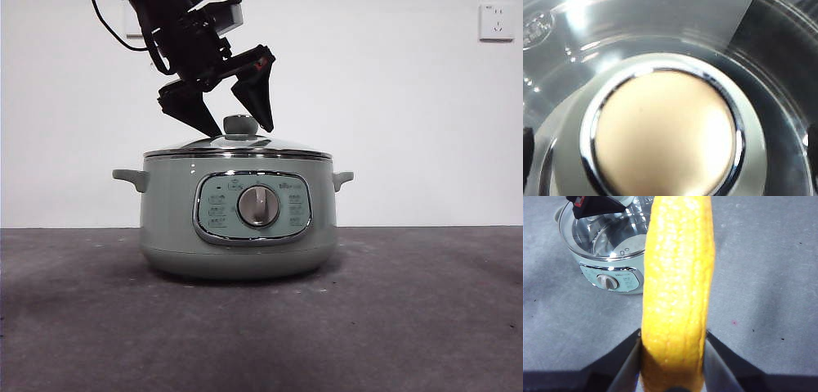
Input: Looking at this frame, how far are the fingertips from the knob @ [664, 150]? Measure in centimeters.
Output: about 2.0cm
